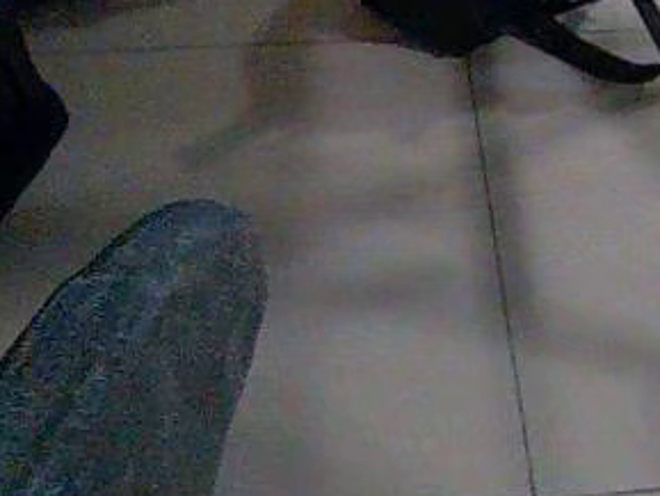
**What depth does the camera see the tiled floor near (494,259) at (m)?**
Around 0.912 m.

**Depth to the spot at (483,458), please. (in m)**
Around 0.827 m.

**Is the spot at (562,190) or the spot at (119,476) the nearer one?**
The spot at (119,476).

